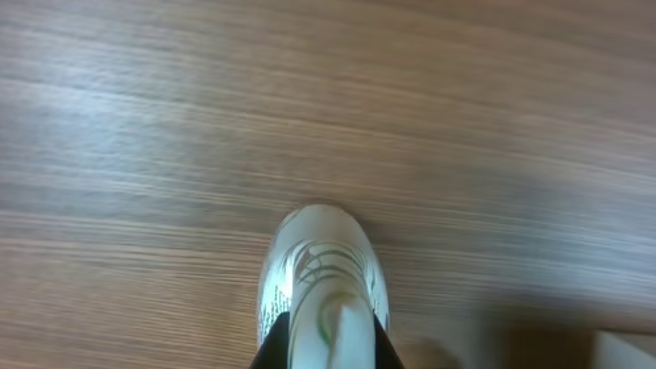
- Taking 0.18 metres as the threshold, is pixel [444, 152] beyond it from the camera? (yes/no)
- yes
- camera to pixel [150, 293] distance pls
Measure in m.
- 0.249 metres
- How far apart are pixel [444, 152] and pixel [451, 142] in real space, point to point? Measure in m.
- 0.007 metres
